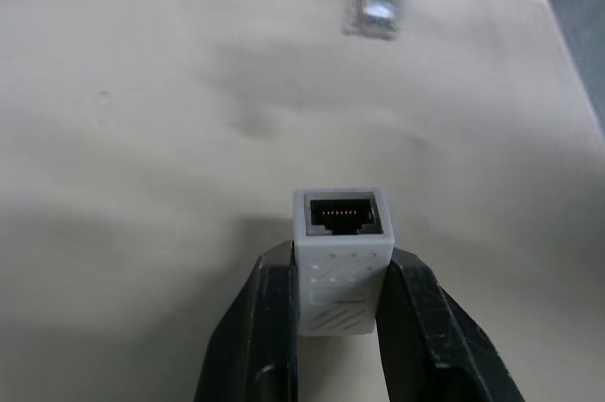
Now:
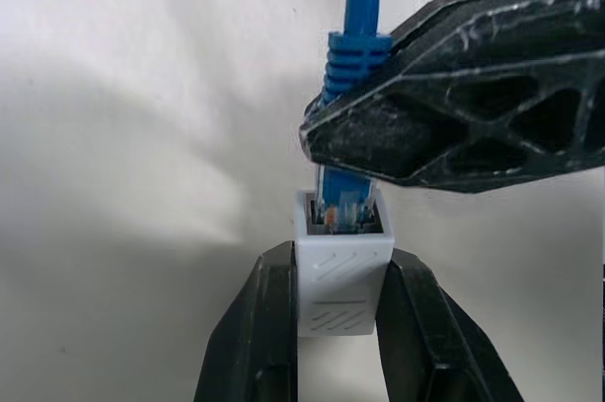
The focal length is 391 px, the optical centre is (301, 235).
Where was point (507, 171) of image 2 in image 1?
moved
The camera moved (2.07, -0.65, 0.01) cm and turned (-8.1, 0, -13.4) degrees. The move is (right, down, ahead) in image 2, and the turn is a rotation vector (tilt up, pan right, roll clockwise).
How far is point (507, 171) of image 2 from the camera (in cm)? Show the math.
In image 1: it moved, so can't triangulate
Depth ≈ 6.1 cm
